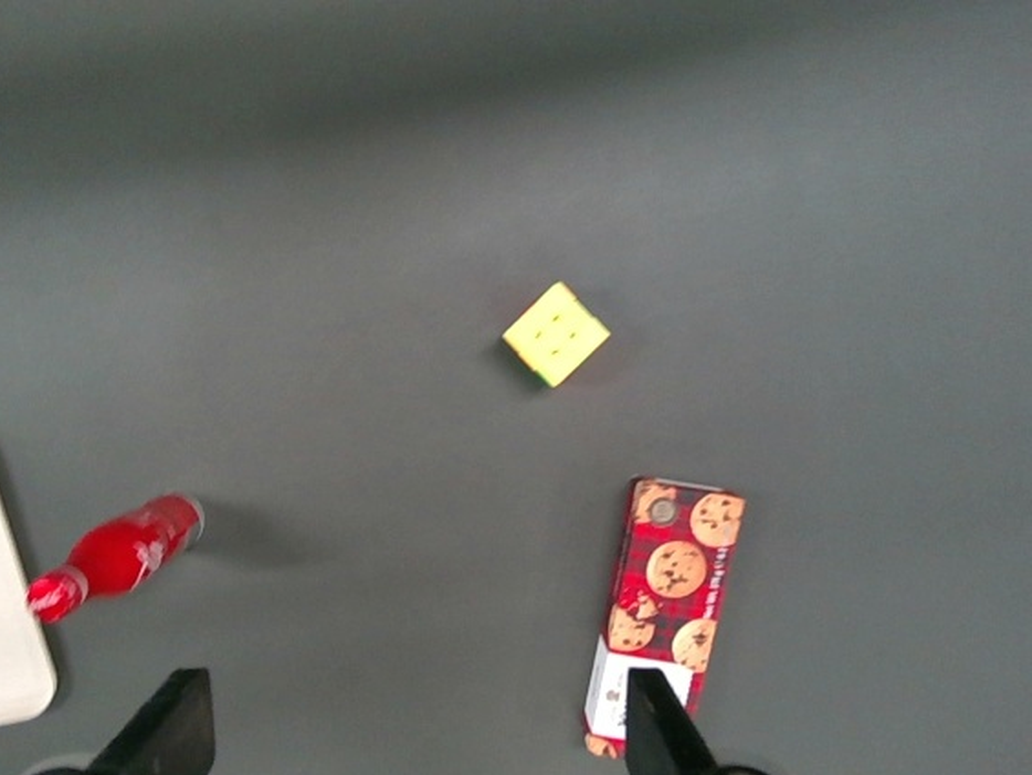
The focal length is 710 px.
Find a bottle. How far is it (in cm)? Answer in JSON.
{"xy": [125, 549], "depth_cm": 49.4}
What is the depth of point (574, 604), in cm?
61.9
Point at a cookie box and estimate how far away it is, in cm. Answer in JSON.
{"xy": [680, 534], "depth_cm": 56.7}
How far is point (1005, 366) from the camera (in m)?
0.588
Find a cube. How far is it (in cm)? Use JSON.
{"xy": [554, 333], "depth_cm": 53.1}
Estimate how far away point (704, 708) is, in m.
0.632
